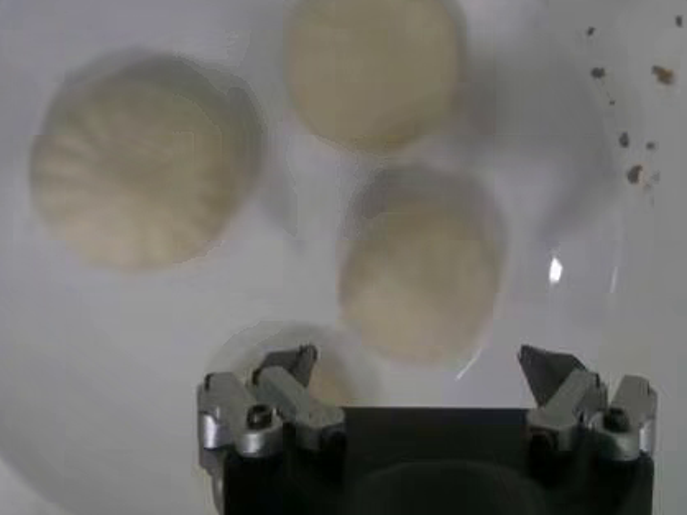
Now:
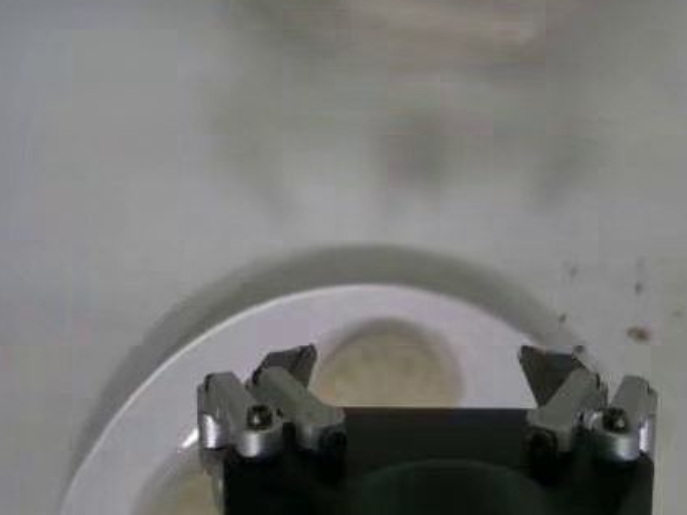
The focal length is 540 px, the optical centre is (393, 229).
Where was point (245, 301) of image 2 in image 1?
out of view
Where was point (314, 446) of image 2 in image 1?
on the gripper
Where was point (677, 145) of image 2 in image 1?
out of view
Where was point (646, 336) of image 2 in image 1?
[670, 79]
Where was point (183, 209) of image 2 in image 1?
out of view
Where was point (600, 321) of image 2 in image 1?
[628, 50]
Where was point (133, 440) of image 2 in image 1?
[43, 29]
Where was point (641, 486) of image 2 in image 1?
on the gripper
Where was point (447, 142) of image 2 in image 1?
out of view
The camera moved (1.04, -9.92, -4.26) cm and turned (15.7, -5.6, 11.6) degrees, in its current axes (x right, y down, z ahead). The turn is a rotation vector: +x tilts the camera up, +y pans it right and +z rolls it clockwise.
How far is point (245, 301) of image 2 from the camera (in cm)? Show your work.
In image 1: out of view, so can't triangulate
Depth by eye ≈ 31.0 cm
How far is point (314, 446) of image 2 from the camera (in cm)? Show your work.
In image 1: it moves with the camera, so can't triangulate
Depth by eye ≈ 14.6 cm
